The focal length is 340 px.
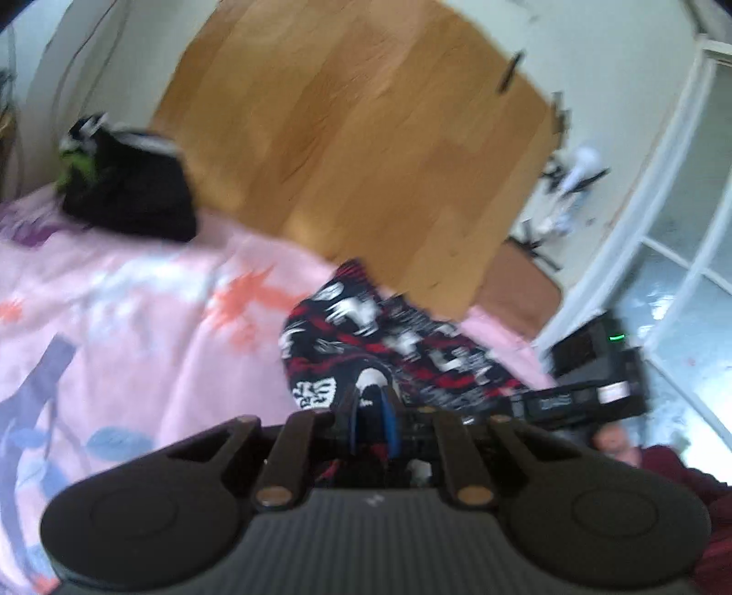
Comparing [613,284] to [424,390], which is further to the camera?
[613,284]

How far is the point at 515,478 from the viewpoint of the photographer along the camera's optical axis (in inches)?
2.55

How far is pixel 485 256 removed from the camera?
73.7cm

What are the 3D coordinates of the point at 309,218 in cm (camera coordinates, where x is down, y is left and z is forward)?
(-15.5, 10.7, 59.3)

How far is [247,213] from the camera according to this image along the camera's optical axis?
1.816 feet

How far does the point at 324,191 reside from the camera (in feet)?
1.897

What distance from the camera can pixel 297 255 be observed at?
1.827 feet

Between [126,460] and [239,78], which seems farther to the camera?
[239,78]

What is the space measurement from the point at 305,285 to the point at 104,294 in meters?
0.286

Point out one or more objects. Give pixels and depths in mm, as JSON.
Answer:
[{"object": "pink floral bedspread", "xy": [137, 293], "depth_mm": 239}, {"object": "wooden headboard", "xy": [366, 137], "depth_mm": 550}]

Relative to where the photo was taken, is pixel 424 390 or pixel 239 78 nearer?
pixel 424 390

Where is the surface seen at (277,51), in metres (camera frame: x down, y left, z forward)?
(-0.415, 0.150, 0.431)

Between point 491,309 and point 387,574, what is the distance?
32.80 inches

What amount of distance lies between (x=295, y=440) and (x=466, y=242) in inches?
27.08

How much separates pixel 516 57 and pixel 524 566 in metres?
0.798

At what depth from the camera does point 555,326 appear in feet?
2.972

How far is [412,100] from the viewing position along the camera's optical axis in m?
0.533

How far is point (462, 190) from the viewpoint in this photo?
64.5 cm
